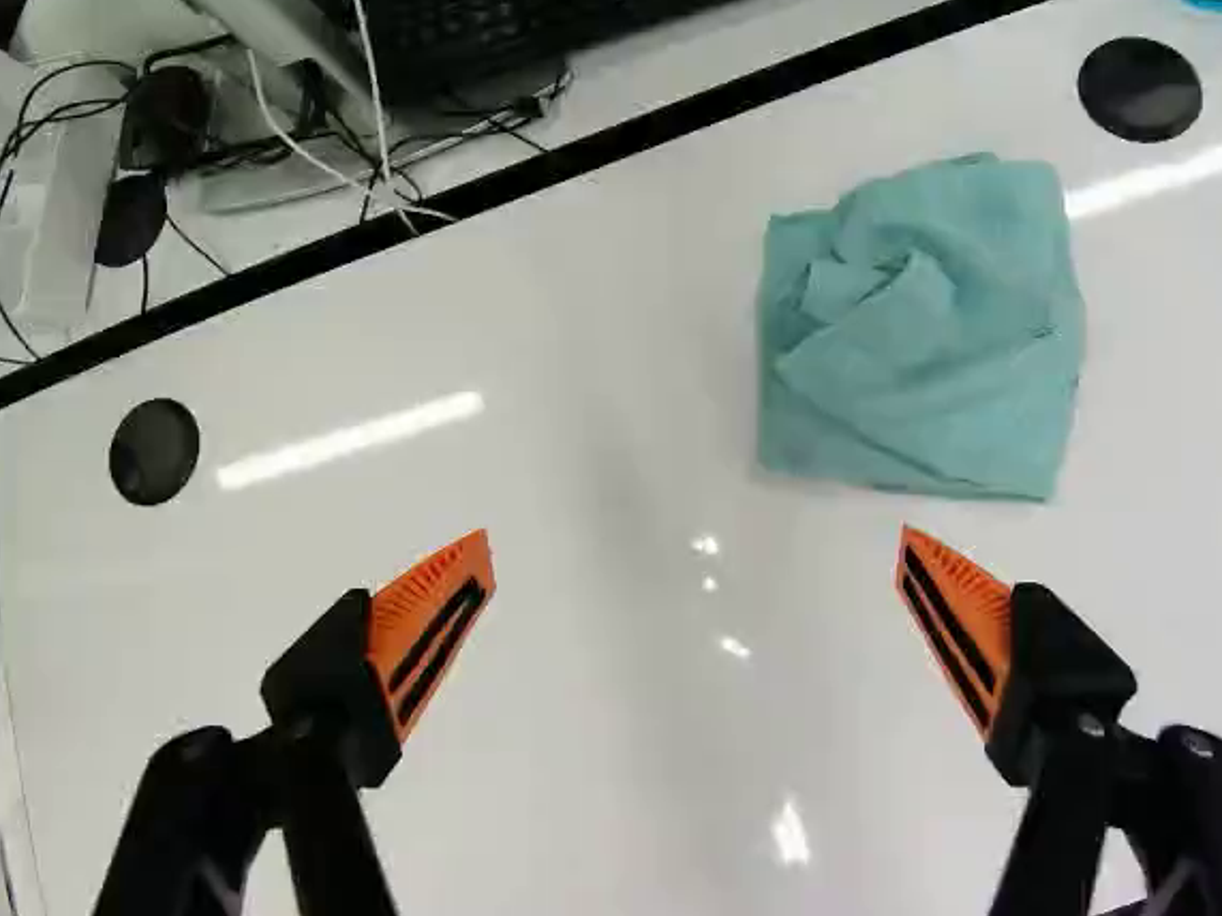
**Question:** If you resized a life-size image of the towel at (921, 332) to match the actual dimensions of the black disc, would you be shrinking it?
**Answer:** Yes.

**Question:** Would placing the black disc require less free space than placing the towel at (921, 332)?
**Answer:** Yes.

**Question:** For the black disc to be kept by the crop, which half of the frame should be trimmed off, left or right?
**Answer:** Left.

